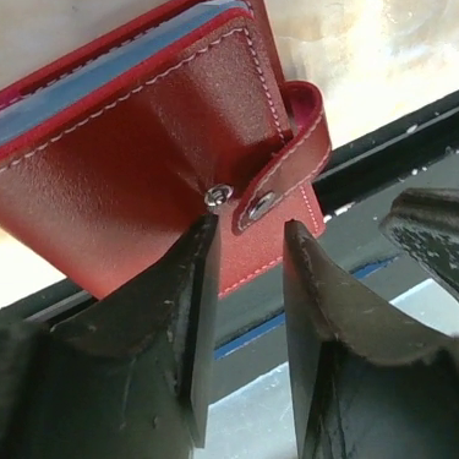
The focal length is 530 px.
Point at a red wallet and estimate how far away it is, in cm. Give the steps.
Position in the image: (197, 137)
Opposite edges: (23, 240), (313, 85)
Size in pixels = sqrt((313 - 23)^2 + (240 - 85)^2) = 329 px
Real size ≈ 8.2 cm
Depth = focal length * real size / size in pixels = 530 * 8.2 / 329 = 13.2 cm
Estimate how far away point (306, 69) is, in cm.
15.3
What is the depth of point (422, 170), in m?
0.23
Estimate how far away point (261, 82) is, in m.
0.12
